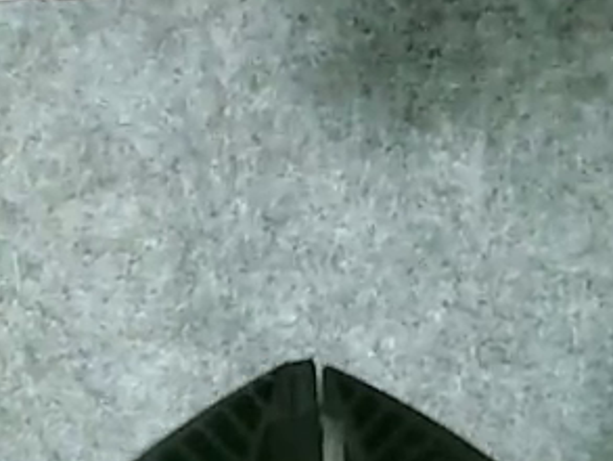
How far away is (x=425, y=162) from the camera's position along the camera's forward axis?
0.163 m

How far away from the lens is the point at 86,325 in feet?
0.589

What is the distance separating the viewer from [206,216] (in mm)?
169

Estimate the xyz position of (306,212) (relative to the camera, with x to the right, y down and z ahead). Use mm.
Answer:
(0, -3, 168)

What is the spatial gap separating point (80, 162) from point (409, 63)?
0.059m

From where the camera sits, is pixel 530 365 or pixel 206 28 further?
pixel 530 365

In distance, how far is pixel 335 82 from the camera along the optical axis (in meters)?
0.158

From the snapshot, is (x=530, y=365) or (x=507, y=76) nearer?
(x=507, y=76)

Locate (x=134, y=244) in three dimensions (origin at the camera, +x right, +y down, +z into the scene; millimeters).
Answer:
(-31, 2, 172)

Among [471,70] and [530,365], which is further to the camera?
[530,365]

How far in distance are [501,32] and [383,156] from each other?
29 mm

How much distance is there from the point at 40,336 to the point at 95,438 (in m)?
0.025

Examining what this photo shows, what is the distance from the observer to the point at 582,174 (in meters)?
0.163

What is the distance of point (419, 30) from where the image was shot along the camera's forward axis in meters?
0.154

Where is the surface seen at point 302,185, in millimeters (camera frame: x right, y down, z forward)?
(-1, -8, 166)

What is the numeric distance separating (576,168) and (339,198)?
0.042m

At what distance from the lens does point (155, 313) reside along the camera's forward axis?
178mm

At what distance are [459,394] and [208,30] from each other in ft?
0.270

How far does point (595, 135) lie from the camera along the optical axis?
0.526 feet

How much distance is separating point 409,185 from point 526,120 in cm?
2.3

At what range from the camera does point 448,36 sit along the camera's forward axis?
154 mm
